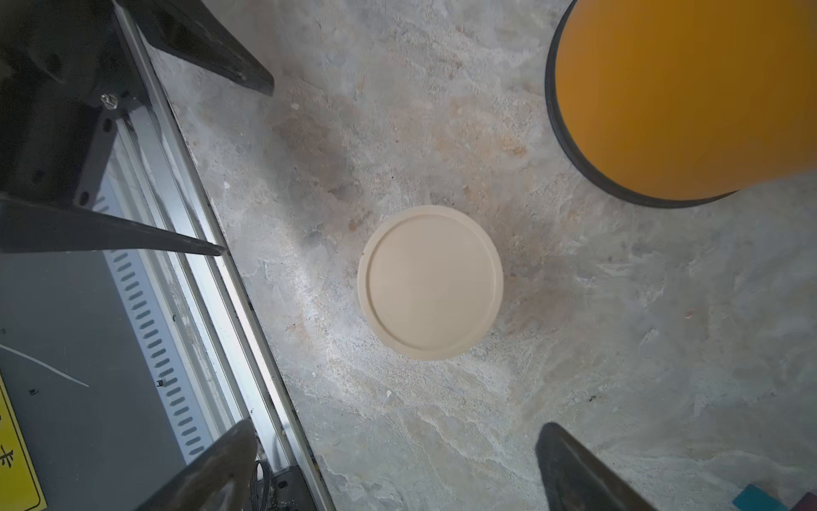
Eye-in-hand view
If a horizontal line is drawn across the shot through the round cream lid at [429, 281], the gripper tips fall below it.
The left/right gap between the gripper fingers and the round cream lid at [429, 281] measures 0.017 m to the right.
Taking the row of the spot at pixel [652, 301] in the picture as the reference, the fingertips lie below it.
